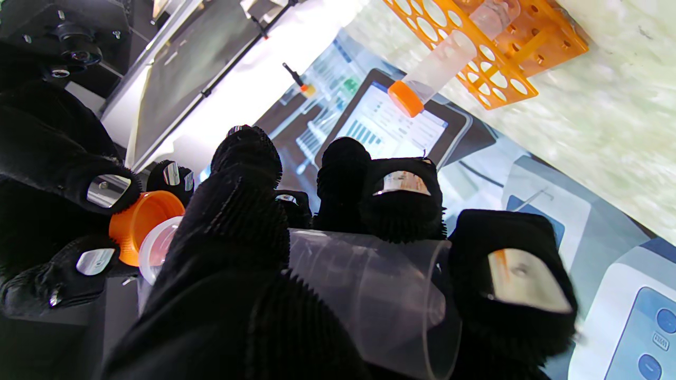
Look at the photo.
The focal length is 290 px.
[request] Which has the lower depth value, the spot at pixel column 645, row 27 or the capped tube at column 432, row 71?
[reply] The spot at pixel column 645, row 27.
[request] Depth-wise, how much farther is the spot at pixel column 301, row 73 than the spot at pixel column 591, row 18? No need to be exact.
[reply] 35 inches.
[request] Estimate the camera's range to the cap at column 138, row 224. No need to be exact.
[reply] 5 inches.
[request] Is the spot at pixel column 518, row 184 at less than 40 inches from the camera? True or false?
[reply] True.
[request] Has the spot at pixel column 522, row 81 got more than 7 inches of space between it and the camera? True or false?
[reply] True.
